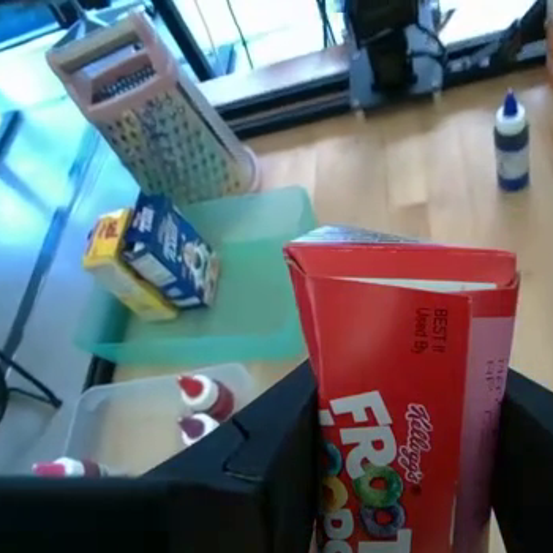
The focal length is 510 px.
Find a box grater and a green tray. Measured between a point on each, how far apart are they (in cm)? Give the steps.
Box grater: at (179, 149), depth ~ 61.4 cm
Green tray: at (236, 218), depth ~ 62.0 cm
Gap across the image ~ 10.7 cm
Depth gap = 62.0 - 61.4 = 0.6 cm
Straight-line distance = sqrt(gap across the image**2 + depth gap**2) = sqrt(10.7**2 + 0.6**2) = 10.7 cm
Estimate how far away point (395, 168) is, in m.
0.638
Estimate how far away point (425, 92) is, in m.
0.669
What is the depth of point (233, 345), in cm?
51.3
